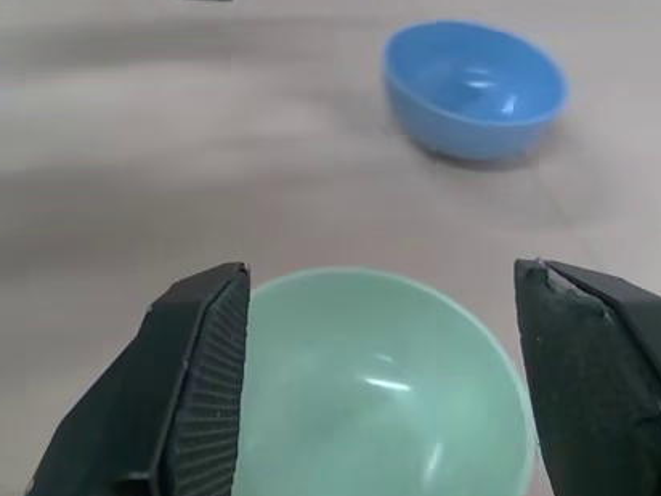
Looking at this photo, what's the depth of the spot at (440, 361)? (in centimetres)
30.5 cm
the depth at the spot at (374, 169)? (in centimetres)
42.5 cm
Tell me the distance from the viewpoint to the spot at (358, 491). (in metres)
0.282 m
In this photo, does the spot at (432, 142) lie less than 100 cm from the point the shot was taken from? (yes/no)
yes
